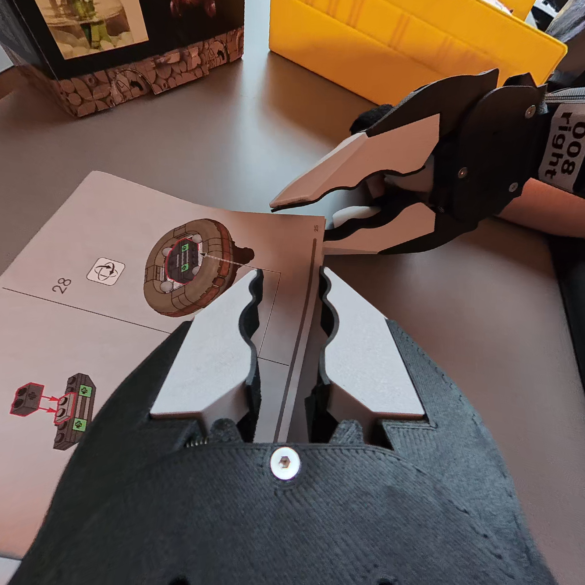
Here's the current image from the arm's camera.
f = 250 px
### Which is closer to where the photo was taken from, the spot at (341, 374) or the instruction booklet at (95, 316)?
The spot at (341, 374).

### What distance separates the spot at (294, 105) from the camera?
10.3 inches.

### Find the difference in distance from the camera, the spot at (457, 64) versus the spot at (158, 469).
7.5 inches.

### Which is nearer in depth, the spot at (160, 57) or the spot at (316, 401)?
The spot at (316, 401).

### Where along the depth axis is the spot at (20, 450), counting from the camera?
4.2 inches.

